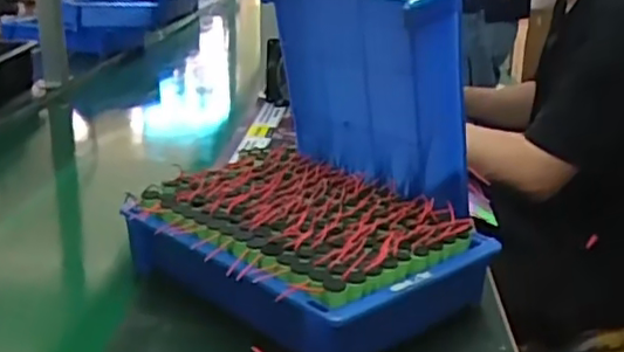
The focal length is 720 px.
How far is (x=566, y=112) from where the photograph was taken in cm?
98.1

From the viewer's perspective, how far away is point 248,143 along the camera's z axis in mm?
1078

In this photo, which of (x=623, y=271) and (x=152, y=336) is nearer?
(x=152, y=336)

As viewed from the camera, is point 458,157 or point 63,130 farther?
point 63,130

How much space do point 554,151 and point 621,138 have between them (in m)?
0.099

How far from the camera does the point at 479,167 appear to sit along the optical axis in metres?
1.016

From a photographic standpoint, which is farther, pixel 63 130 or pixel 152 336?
pixel 63 130

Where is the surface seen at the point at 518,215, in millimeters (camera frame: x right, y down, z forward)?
(296, 57, 1034)

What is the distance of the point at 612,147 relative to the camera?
3.276 ft

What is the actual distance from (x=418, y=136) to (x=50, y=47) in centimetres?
99.9

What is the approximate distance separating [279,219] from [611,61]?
1.988ft

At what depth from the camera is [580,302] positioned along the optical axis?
1133 mm

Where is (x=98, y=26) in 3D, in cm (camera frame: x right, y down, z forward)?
(-54.0, -38.0, 181.8)

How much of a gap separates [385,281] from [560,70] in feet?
1.894

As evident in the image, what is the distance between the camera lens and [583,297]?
44.53 inches

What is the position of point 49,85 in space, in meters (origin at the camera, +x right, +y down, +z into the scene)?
(-0.553, -0.190, 1.514)

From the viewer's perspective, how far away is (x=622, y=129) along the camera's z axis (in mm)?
996

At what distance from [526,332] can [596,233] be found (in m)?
0.194

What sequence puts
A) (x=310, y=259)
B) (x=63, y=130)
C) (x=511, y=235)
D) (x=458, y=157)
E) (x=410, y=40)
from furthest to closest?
(x=63, y=130) → (x=511, y=235) → (x=458, y=157) → (x=410, y=40) → (x=310, y=259)

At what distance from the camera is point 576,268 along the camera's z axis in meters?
1.095

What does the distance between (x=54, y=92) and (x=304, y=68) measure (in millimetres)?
908

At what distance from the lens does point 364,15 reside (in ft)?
2.103

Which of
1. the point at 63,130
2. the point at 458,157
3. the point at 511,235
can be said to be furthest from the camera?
the point at 63,130
